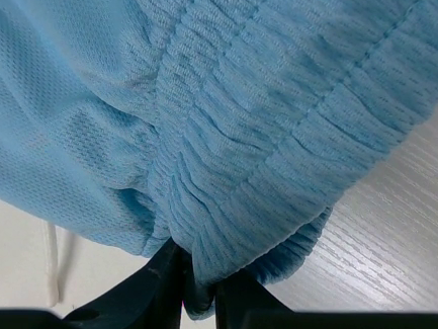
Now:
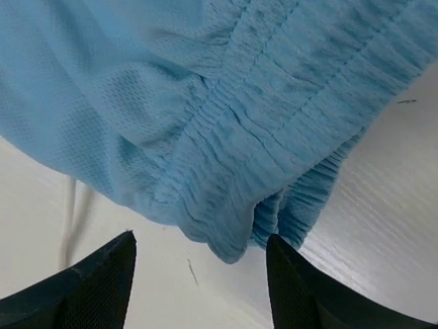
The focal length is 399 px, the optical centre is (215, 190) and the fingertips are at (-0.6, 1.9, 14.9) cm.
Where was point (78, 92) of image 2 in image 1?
[37, 131]
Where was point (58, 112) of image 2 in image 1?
[21, 153]
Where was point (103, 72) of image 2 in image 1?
[57, 109]
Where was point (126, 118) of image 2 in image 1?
[90, 163]
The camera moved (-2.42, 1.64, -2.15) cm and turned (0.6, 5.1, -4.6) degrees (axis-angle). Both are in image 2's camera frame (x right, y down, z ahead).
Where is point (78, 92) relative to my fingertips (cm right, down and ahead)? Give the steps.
Match in image 1: (37, 131)
Lens distortion: small
Corrected for the turn = (37, 131) rotated by (-0.6, -5.1, 4.6) degrees = (-2, 117)
Parallax in x = -2 - 78 = -80 px
Pixels from centre = -2 - 215 = -217 px
Depth = (focal length · move right - pixels from centre · move ahead) / parallax = (399 · (-2.42) - (-217) · (-2.15)) / (-80) = (-965.58 - 466.55) / (-80) = -1432.13 / (-80) = 17.9 cm
Right of the camera = (x - centre x) · depth / focal length = (78 - 215) · 17.9 / 399 = -6.1 cm
Down from the camera = (y - centre y) · depth / focal length = (92 - 190) · 17.9 / 399 = -4.4 cm
Offset = (right, down, depth) - fingertips = (-6.1, -4.4, 17.9) - (-0.6, 1.9, 14.9) = (-5.5, -6.3, 3.0) cm
Between the fingers? no
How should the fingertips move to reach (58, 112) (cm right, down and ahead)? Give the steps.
Match in image 1: (21, 153)
Lens distortion: small
Corrected for the turn = (21, 153) rotated by (-0.6, -5.1, 4.6) degrees = (-21, 138)
Parallax in x = -21 - 58 = -79 px
Pixels from centre = -21 - 215 = -236 px
Depth = (focal length · move right - pixels from centre · move ahead) / parallax = (399 · (-2.42) - (-236) · (-2.15)) / (-79) = (-965.58 - 507.4) / (-79) = -1472.98 / (-79) = 18.6 cm
Right of the camera = (x - centre x) · depth / focal length = (58 - 215) · 18.6 / 399 = -7.3 cm
Down from the camera = (y - centre y) · depth / focal length = (112 - 190) · 18.6 / 399 = -3.6 cm
Offset = (right, down, depth) - fingertips = (-7.3, -3.6, 18.6) - (-0.6, 1.9, 14.9) = (-6.7, -5.5, 3.7) cm
Between the fingers? no
